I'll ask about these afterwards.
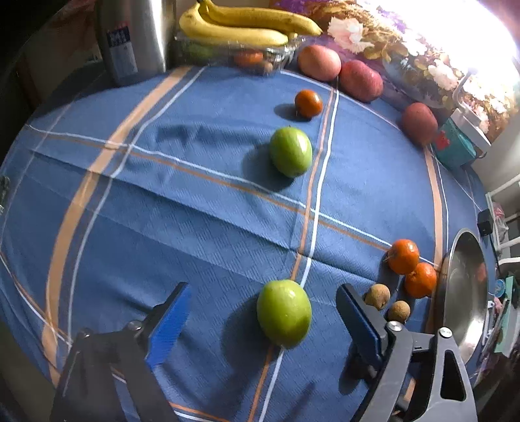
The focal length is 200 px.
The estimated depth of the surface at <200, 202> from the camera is 16.2 centimeters.
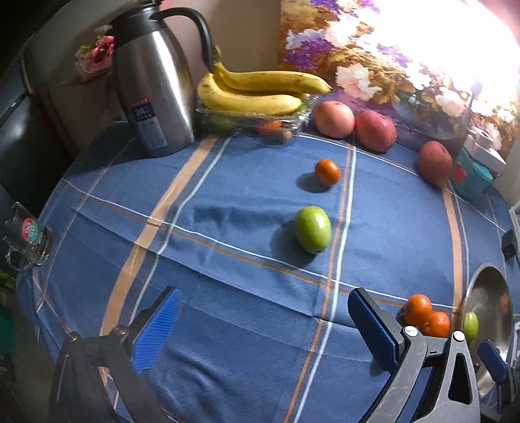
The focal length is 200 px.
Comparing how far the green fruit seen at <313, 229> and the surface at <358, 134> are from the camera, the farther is the surface at <358, 134>.
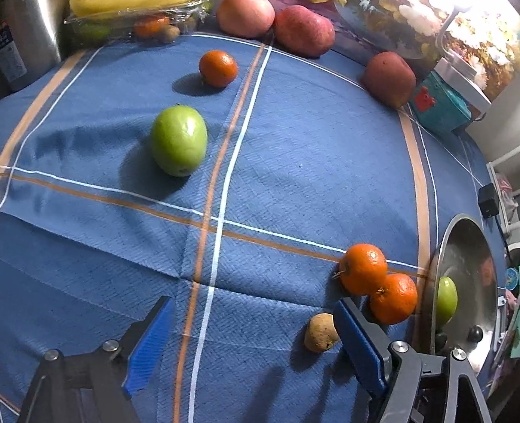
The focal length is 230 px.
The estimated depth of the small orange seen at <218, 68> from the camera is 16.7 centimeters.
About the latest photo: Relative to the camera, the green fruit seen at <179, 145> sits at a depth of 12.7 centimeters.
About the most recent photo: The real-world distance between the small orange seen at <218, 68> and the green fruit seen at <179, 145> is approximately 9.3 centimeters.
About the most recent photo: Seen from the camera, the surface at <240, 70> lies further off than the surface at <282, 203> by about 3.8 centimeters.
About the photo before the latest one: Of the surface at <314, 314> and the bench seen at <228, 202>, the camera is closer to the surface at <314, 314>.
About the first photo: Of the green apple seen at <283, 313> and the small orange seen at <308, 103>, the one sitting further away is the small orange.
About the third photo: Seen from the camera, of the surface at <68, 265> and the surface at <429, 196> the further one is the surface at <429, 196>.
